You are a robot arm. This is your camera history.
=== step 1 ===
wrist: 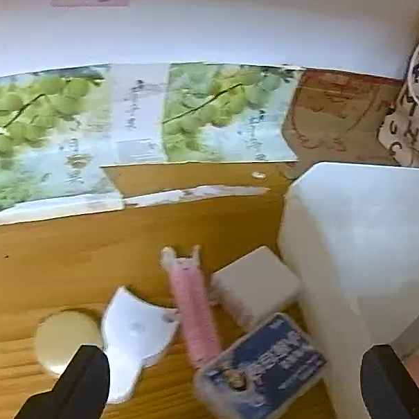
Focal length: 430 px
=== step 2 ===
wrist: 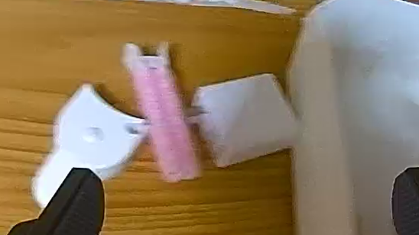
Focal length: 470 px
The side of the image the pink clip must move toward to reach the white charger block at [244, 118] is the right.
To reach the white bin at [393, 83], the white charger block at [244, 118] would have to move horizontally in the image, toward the right.
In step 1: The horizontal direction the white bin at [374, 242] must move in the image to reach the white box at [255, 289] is left.
